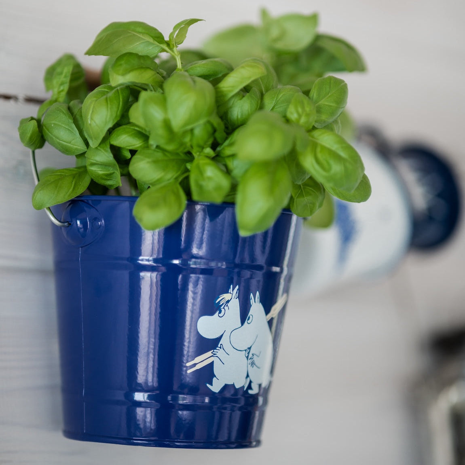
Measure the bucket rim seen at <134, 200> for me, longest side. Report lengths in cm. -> 11.4
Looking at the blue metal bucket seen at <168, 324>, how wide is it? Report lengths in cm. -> 12.3
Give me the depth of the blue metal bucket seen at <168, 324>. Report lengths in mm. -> 403
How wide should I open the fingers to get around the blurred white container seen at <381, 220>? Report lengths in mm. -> 91
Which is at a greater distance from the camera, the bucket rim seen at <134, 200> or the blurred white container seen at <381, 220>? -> blurred white container
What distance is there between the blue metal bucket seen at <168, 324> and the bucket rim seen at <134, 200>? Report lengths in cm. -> 6.4
